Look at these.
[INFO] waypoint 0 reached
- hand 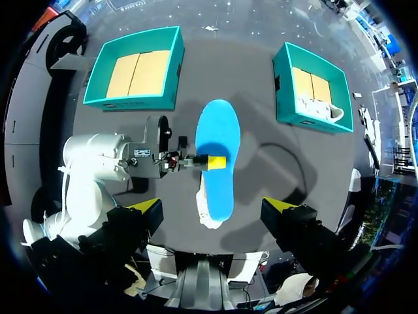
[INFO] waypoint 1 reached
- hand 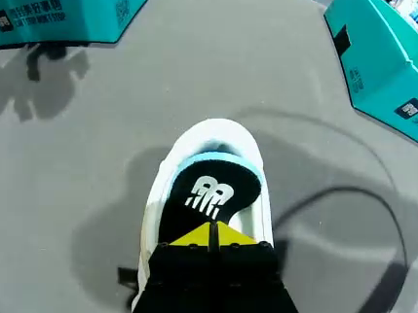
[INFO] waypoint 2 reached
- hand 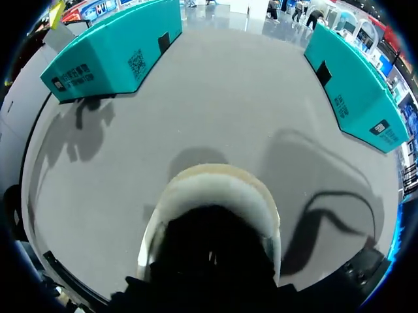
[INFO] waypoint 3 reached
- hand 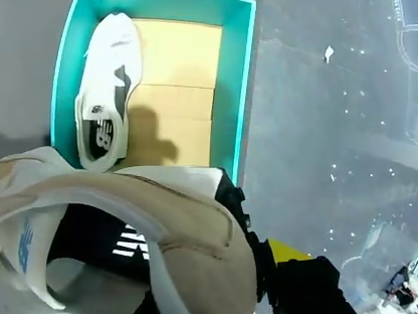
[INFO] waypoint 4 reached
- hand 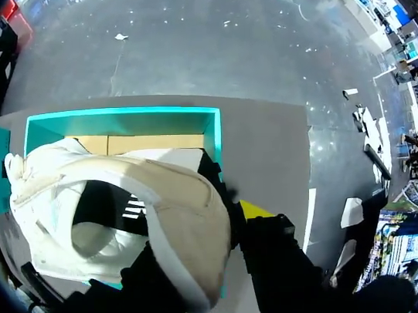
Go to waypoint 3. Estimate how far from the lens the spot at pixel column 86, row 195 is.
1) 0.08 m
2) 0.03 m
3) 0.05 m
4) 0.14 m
1
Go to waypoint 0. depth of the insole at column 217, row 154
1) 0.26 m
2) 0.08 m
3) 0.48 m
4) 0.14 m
1
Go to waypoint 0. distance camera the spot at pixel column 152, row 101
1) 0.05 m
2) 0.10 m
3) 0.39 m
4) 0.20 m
3
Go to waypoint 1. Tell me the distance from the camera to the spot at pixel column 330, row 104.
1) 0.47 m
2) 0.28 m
2
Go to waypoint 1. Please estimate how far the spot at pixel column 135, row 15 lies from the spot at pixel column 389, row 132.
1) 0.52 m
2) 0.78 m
1
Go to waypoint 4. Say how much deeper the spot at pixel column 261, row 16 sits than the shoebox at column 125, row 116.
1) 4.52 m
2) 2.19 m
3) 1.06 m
3
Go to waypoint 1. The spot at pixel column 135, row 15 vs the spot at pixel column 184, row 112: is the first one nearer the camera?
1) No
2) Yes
1
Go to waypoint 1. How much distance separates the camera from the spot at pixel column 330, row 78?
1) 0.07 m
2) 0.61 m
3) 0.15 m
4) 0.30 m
4
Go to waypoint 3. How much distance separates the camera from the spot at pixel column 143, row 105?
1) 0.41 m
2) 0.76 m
1
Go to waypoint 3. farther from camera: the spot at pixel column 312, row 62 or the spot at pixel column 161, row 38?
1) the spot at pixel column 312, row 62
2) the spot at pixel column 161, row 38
1
